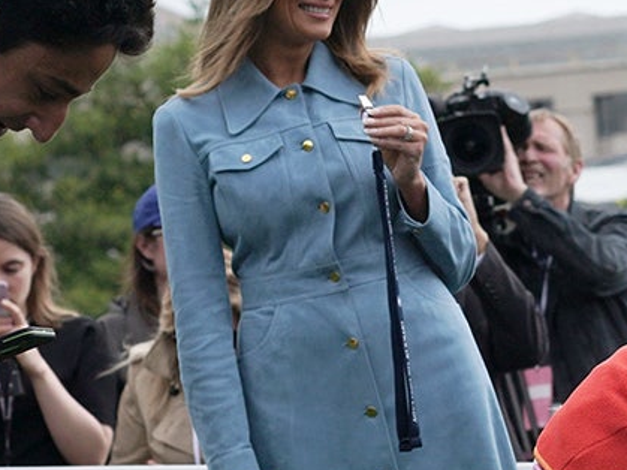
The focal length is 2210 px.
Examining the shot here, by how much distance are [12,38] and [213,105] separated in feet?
4.13

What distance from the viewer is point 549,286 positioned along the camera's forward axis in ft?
19.3

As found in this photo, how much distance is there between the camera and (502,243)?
230 inches

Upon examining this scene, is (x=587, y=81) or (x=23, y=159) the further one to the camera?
(x=587, y=81)

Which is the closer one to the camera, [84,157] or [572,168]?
[572,168]

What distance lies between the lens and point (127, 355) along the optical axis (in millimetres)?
5954

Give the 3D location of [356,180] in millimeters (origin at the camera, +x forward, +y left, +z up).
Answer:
(4300, -84, 106)

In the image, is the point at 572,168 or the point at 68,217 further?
the point at 68,217

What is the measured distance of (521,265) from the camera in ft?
19.3

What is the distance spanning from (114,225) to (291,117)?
30.9m

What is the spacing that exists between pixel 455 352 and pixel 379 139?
441mm

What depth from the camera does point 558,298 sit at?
5900 mm

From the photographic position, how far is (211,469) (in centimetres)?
421

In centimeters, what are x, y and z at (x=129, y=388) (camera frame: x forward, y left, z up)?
(584, 49, -41)

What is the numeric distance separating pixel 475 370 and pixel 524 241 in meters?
1.55

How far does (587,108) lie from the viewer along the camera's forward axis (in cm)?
7549

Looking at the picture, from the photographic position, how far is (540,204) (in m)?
5.75

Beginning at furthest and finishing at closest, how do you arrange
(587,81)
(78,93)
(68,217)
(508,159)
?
(587,81) → (68,217) → (508,159) → (78,93)

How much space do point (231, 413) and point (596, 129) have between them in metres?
72.1

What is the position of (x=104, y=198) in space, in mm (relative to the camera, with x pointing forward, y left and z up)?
(36317, 3448, 604)

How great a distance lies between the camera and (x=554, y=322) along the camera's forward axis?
5915 mm

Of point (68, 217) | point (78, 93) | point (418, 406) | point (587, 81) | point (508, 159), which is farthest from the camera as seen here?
point (587, 81)

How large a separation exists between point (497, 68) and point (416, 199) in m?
75.1
